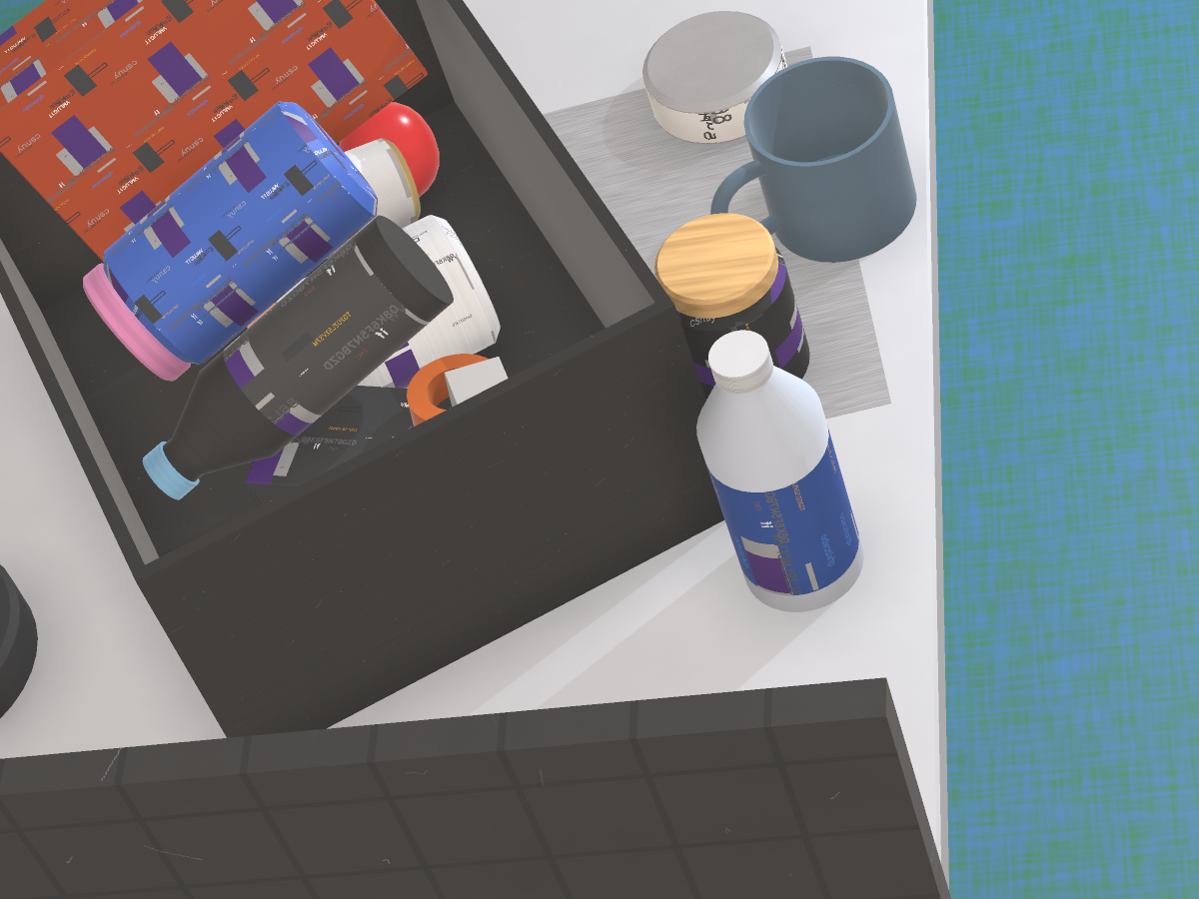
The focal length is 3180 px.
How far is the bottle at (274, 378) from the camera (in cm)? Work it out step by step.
Actual size ≈ 18.9 cm
Opposite edges: (155, 482), (423, 251)
Size in pixels = √((423 - 155)² + (482 - 251)²) = 354 px
Depth = focal length · actual size / size in pixels = 3180 · 18.9 / 354 = 169.8 cm
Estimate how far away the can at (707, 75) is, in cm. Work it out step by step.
Actual size ≈ 8.7 cm
Opposite edges: (672, 135), (744, 13)
Size in pixels = √((744 - 672)² + (135 - 13)²) = 142 px
Depth = focal length · actual size / size in pixels = 3180 · 8.7 / 142 = 194.8 cm
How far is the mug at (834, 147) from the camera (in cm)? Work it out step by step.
Actual size ≈ 11.5 cm
Opposite edges: (795, 253), (866, 63)
Size in pixels = √((866 - 795)² + (253 - 63)²) = 203 px
Depth = focal length · actual size / size in pixels = 3180 · 11.5 / 203 = 180.1 cm
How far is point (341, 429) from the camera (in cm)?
171.3
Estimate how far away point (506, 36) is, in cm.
200.0
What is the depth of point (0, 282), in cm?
171.5
